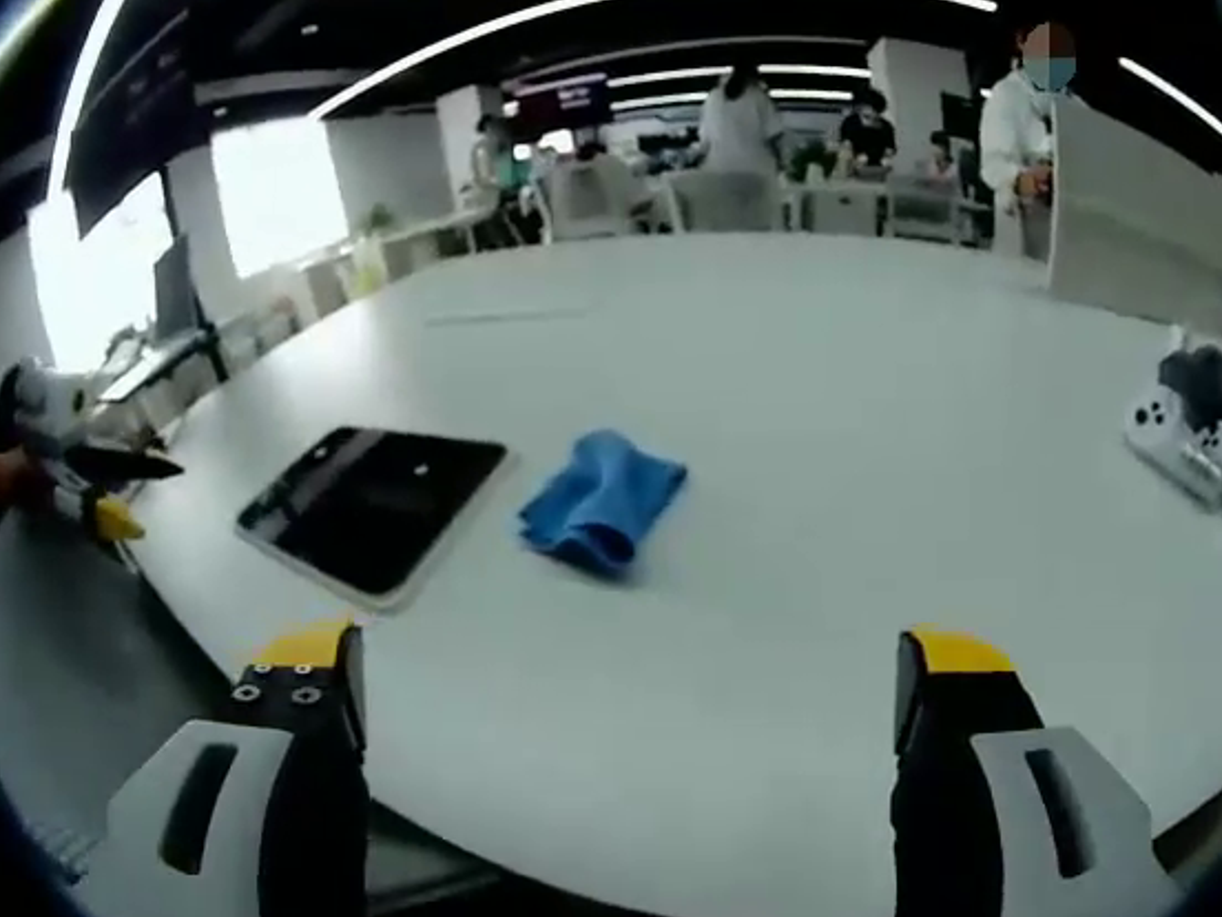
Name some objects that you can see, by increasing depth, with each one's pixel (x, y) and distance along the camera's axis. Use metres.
blue cloth: [594, 517]; 0.235 m
black tablet: [361, 508]; 0.306 m
office chair: [696, 200]; 1.727 m
office chair: [922, 207]; 2.107 m
office chair: [594, 198]; 2.120 m
office chair: [831, 211]; 2.354 m
computer monitor: [578, 102]; 2.445 m
office chair: [324, 280]; 3.941 m

